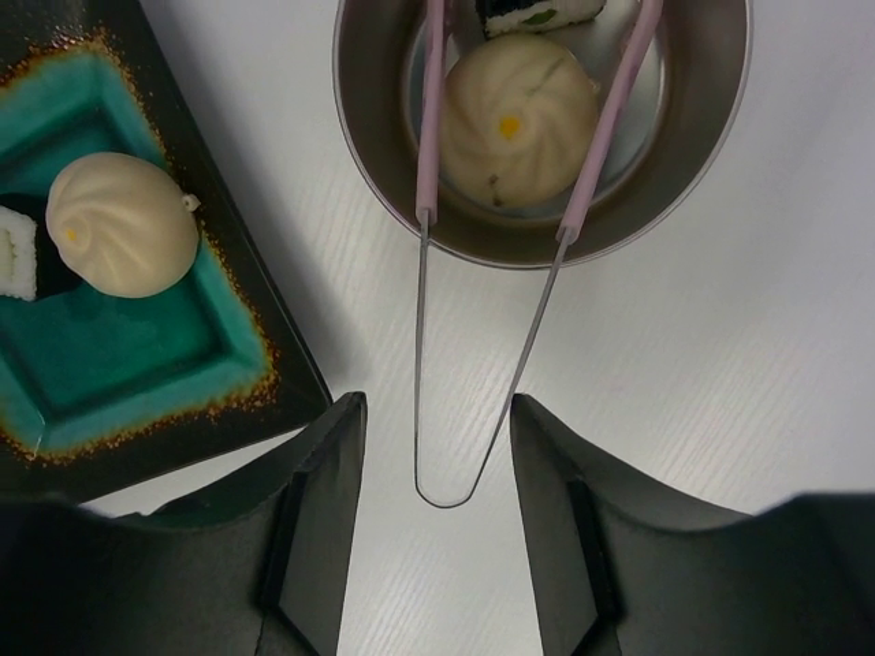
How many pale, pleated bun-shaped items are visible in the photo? There are two pleated bun-shaped items.
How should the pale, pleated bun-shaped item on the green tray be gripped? Gently, without squeezing it.
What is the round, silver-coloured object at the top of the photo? A metal bowl or pot.
Give the horizontal offset in the image from the fingertips to the spot located at [372, 134]. Measure in cm. Something like 2.1 centimetres to the left.
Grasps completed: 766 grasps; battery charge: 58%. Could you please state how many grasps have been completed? A total of 766 grasps have been completed.
